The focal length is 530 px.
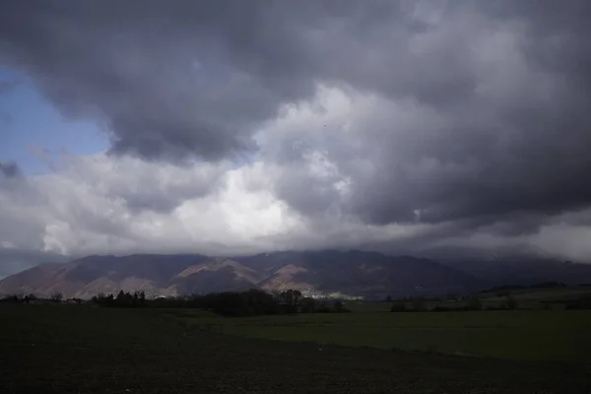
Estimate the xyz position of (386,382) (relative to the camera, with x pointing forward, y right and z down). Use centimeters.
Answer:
(3086, 532, 1084)

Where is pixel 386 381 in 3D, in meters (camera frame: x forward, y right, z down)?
(31.39, 5.41, 10.97)

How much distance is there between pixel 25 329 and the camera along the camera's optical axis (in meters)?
55.1

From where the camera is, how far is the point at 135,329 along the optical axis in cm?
7588

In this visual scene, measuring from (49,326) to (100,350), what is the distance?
26.2m

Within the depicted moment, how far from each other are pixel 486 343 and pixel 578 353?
17.2 meters

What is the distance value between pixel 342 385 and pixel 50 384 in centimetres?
1442

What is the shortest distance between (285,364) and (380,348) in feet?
95.3

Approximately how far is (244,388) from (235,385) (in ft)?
3.59

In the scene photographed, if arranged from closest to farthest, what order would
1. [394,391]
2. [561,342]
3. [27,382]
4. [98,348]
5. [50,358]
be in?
1. [27,382]
2. [394,391]
3. [50,358]
4. [98,348]
5. [561,342]

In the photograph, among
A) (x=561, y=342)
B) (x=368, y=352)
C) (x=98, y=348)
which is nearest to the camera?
(x=98, y=348)

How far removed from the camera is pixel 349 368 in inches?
1534

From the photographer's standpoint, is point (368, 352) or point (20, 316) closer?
point (368, 352)

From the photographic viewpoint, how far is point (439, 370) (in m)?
40.8

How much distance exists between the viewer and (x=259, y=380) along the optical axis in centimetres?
2888

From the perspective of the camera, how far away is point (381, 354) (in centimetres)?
5662

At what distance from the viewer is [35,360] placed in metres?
31.0

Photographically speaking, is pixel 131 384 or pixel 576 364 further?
pixel 576 364

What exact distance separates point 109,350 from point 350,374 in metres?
19.7

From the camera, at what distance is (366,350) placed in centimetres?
6203

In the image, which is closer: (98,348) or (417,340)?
(98,348)

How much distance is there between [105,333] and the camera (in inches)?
2484

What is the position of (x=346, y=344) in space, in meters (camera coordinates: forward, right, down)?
(71.25, 6.84, 19.85)
